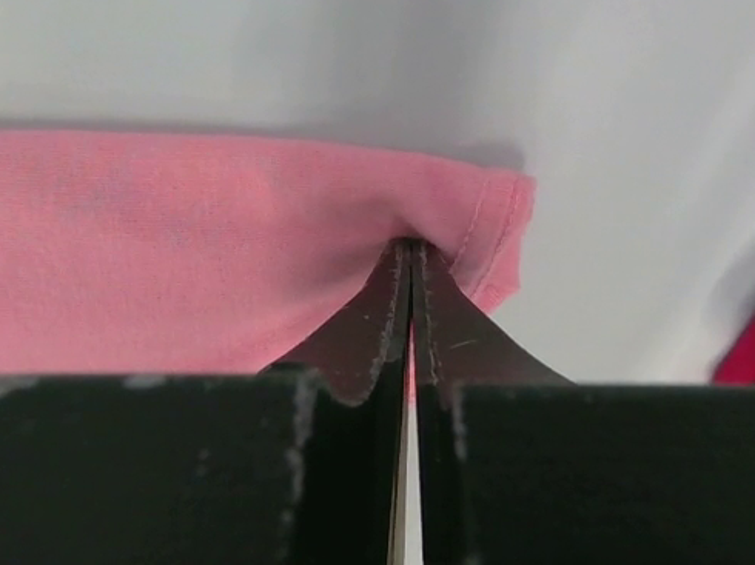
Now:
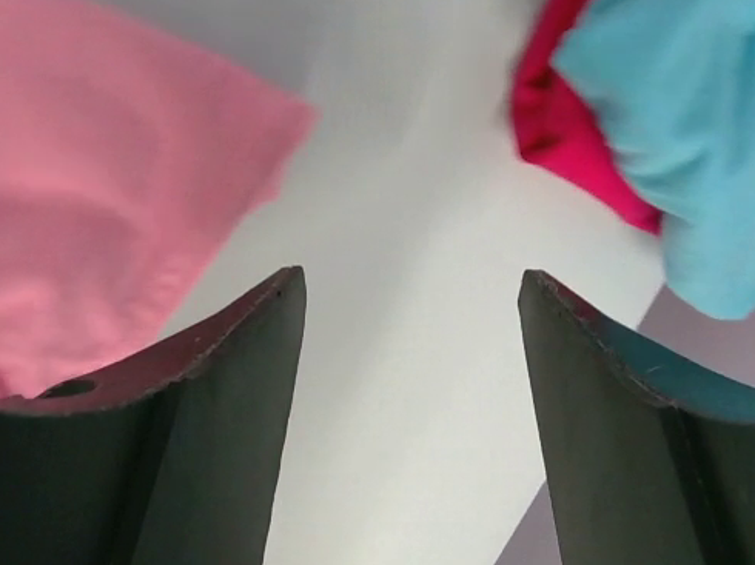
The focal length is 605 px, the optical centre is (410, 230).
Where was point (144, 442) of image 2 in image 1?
on the gripper
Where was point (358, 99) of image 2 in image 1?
hidden
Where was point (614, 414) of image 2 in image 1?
on the gripper
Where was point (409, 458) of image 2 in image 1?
out of view
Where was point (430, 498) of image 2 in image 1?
out of view
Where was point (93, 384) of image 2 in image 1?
on the gripper
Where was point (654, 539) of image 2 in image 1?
on the gripper
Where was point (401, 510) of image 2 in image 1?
out of view
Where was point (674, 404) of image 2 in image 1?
on the gripper
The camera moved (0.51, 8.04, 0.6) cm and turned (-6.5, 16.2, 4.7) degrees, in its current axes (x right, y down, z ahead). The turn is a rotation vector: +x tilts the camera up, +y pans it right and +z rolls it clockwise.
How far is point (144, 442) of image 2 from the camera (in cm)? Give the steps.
Same point in image 1: it moves with the camera, so can't triangulate
Depth ≈ 6.7 cm
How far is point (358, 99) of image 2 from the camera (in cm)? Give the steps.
Same point in image 1: hidden, so can't triangulate
Depth ≈ 19.1 cm
